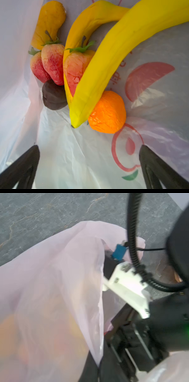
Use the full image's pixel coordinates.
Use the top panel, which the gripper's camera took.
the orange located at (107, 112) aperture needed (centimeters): 4.4
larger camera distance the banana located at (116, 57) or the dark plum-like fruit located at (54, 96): dark plum-like fruit
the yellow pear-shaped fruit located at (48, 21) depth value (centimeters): 17.7
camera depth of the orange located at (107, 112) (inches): 5.3
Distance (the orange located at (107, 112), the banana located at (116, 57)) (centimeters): 6.3
